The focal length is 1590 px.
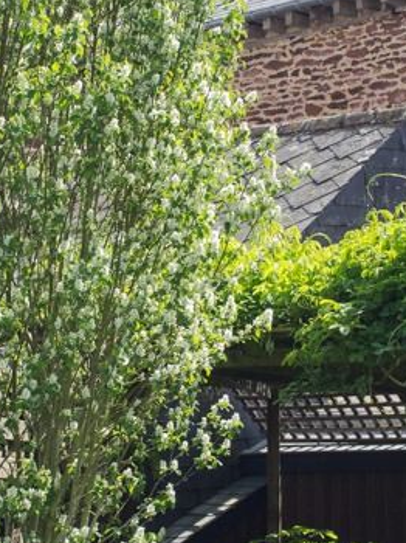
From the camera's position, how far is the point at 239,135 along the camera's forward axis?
652 centimetres

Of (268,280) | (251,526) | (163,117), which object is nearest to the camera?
(163,117)

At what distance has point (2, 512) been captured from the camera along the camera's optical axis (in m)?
5.78

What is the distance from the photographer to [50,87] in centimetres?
596

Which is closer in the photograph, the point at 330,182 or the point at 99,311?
the point at 99,311

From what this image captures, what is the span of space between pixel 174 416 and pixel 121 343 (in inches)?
19.1

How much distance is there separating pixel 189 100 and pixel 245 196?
47 centimetres

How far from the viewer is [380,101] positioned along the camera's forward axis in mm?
20673

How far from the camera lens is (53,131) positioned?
19.5 ft

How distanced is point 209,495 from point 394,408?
172 centimetres

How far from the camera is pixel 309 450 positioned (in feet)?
37.9

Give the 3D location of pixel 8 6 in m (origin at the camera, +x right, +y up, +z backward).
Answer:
(-0.73, 1.00, -5.99)

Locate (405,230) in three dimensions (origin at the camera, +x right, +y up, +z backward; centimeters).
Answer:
(86, 18, -688)

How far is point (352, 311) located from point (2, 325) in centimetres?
173

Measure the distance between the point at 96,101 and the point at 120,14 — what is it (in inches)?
20.9

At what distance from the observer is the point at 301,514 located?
1162 centimetres

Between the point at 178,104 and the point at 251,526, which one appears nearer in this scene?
the point at 178,104

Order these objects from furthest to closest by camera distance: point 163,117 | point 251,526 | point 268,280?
point 251,526
point 268,280
point 163,117

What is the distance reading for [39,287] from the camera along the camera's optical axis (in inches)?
239

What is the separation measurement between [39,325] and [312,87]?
50.8ft

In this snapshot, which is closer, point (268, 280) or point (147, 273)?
point (147, 273)

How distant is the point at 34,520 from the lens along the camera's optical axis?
5991mm

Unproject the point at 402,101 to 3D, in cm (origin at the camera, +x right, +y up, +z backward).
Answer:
(253, 216, -2051)
